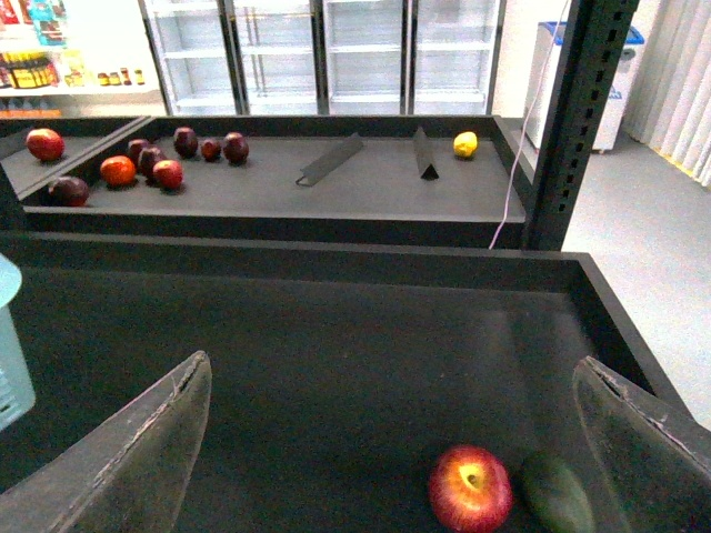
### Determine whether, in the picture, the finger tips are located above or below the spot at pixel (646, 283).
below

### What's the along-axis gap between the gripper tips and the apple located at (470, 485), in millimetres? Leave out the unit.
188

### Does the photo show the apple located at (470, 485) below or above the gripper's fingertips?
below

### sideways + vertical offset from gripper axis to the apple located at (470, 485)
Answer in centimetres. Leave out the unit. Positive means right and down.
10.2, 32.0

